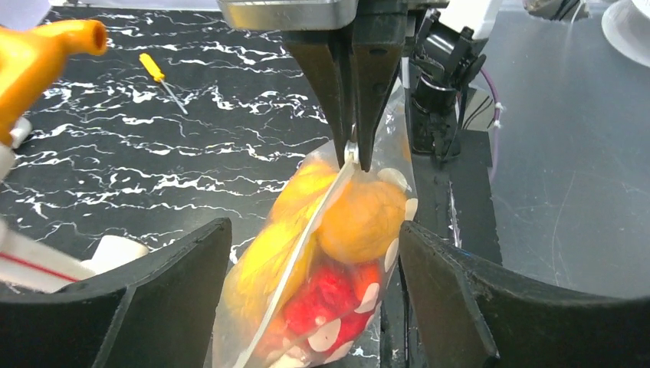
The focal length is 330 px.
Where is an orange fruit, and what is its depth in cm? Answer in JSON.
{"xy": [357, 231], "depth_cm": 24.6}
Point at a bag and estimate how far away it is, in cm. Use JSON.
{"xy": [303, 330], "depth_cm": 25.7}
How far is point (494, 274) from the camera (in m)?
0.09
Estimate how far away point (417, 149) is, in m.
0.49
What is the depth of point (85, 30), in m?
0.20
